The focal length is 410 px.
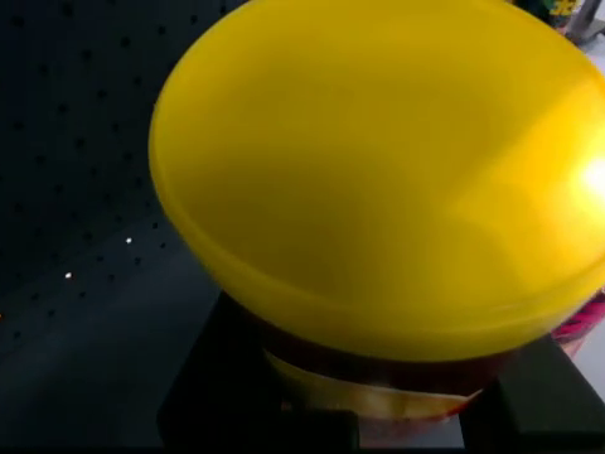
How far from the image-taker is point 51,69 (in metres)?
0.26

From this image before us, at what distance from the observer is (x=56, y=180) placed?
296 mm

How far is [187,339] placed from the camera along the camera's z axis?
328mm

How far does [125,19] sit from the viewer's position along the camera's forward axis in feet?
0.91

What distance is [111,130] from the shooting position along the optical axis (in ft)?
1.00

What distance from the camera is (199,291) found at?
360mm

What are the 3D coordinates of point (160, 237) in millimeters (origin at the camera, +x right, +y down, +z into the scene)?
(-126, 10, 375)

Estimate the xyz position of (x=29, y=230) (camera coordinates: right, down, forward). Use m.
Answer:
(-0.190, 0.002, 0.298)

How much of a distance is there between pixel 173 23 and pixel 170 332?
0.23 metres

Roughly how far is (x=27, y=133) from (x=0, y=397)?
0.621 ft

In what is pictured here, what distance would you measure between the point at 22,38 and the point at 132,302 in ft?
0.67

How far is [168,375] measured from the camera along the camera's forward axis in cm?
30.9

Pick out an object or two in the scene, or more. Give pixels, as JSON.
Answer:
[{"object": "yellow lid", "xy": [392, 164]}]

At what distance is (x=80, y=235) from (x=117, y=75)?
0.407 feet

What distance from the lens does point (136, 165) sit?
0.33 metres

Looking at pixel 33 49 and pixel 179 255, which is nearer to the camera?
pixel 33 49
